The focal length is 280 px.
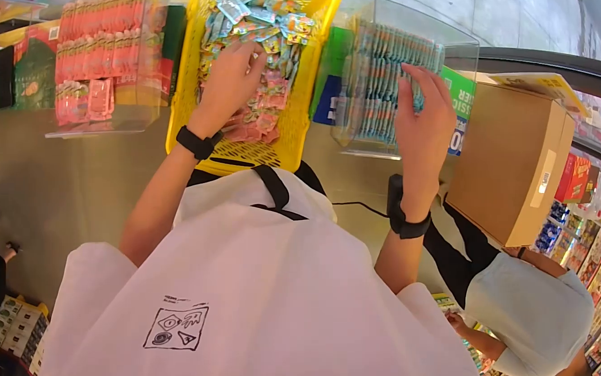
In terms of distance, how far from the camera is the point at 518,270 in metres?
0.904

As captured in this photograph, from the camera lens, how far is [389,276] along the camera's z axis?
0.416 meters

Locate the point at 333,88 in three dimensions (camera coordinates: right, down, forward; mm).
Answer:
(71, -209, 556)

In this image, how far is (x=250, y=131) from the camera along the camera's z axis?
774mm

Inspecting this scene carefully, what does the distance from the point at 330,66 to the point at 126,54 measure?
0.406 meters

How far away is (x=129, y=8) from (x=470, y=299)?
1.508 metres

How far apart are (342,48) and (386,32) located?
0.332 ft

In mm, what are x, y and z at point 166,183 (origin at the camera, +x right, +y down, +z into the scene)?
(-185, -8, 353)

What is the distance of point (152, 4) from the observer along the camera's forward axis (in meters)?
0.366

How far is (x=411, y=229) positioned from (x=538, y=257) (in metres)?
1.056

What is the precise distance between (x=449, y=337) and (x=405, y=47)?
0.525 m

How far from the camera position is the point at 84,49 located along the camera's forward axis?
366 mm

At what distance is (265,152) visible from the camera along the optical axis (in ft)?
2.359

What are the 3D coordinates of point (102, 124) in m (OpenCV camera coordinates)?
(-0.409, -0.137, 0.459)

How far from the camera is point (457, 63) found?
772 mm

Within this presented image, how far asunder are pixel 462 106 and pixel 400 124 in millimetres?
458

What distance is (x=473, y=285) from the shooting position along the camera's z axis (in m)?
1.027

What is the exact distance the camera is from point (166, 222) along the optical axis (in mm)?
366
